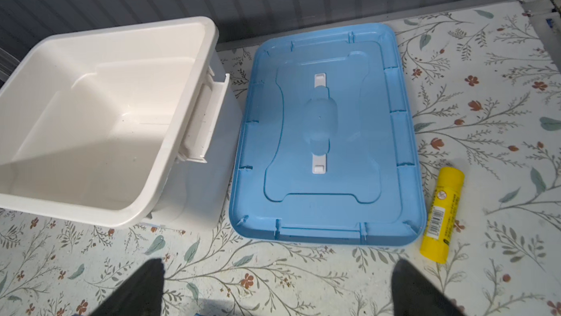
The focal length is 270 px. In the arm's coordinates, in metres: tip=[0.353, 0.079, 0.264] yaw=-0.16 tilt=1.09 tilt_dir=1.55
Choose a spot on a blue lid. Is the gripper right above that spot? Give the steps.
Blue lid: at (327, 183)
Where the gripper would land: (334, 304)
Gap right in the image: about 0.008 m (measured in the arm's xy plane; from this camera angle, the point appears left of the landing spot)
Gap up in the image: about 0.128 m
Image right, in the arm's axes = (cos(yaw), sin(yaw)) = (cos(-0.16), sin(-0.16)) = (0.987, -0.159)
Image up, in the arm's axes = (-sin(yaw), cos(yaw)) = (0.159, 0.987)
Move = gap right * image right + gap up * image up = 0.008 * (0.987, -0.159) + 0.128 * (0.159, 0.987) = (0.028, 0.125) m
Target = tip + move = (0.353, 0.079) + (0.028, 0.125) = (0.381, 0.204) m
Distance to move = sqrt(0.028^2 + 0.125^2) = 0.128 m
Lined up (within 0.02 m)? 0.128 >= 0.02, so no
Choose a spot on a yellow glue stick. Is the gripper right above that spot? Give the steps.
Yellow glue stick: at (436, 238)
Where the gripper would land: (334, 304)
Gap right in the image: about 0.114 m
Gap up in the image: about 0.051 m
Image right, in the arm's axes = (cos(yaw), sin(yaw)) = (cos(-0.16), sin(-0.16)) = (0.987, -0.159)
Image up, in the arm's axes = (-sin(yaw), cos(yaw)) = (0.159, 0.987)
Move = gap right * image right + gap up * image up = 0.114 * (0.987, -0.159) + 0.051 * (0.159, 0.987) = (0.121, 0.032) m
Target = tip + move = (0.353, 0.079) + (0.121, 0.032) = (0.474, 0.111) m
Distance to move = sqrt(0.121^2 + 0.032^2) = 0.125 m
Lined up (within 0.02 m)? 0.125 >= 0.02, so no
